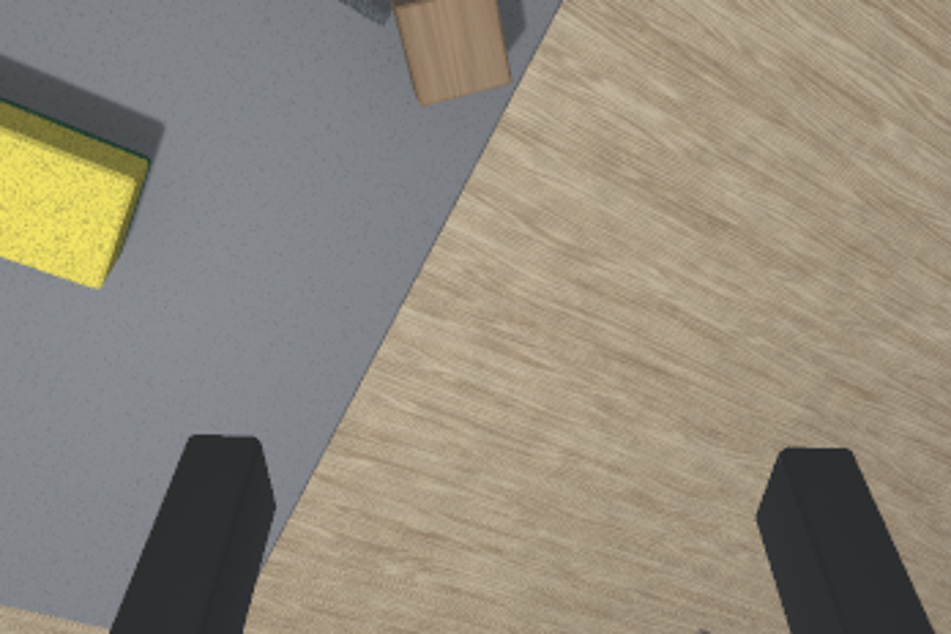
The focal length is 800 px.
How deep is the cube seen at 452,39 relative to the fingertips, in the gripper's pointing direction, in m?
0.288 m
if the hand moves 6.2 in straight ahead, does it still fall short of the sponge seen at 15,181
yes
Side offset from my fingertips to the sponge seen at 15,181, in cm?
left 21.3 cm
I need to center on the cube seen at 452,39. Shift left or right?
left
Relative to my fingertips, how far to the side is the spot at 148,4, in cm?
left 16.0 cm
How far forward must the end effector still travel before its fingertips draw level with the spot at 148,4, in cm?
30.9 cm
